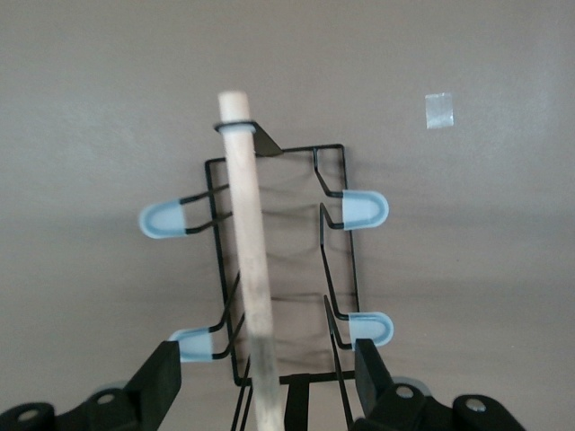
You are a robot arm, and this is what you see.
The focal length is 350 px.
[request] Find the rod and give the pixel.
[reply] (252,279)
